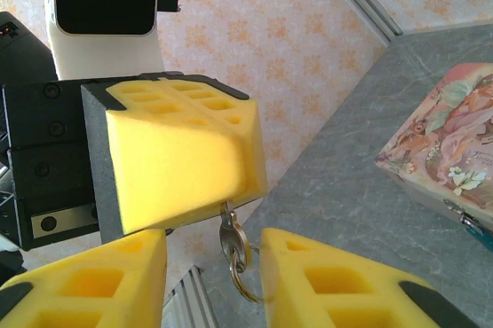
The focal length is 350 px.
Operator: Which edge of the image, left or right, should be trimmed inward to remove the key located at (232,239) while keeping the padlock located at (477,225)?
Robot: left
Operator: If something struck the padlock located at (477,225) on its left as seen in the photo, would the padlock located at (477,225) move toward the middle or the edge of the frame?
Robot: the edge
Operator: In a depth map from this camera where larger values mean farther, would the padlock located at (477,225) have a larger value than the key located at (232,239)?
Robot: yes
